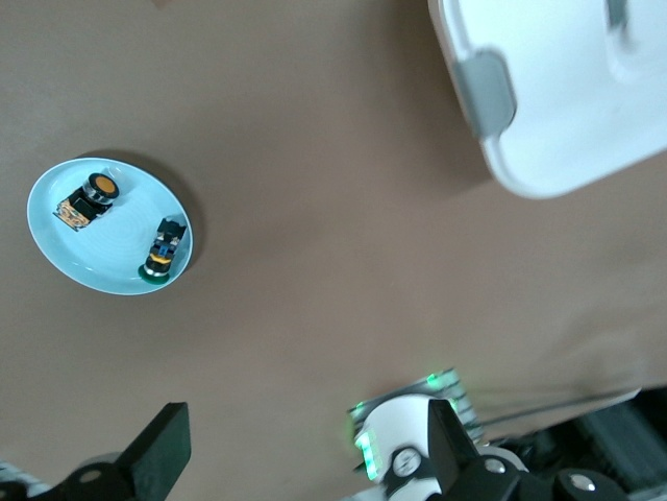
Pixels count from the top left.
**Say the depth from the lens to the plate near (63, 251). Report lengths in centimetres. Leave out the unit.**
50.8

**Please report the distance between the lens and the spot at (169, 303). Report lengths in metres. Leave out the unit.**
0.566

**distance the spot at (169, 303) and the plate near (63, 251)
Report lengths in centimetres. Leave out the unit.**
14.5

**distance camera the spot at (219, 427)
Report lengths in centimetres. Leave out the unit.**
70.7

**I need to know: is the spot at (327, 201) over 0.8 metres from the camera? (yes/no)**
No

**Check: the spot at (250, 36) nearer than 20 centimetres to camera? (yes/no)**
No

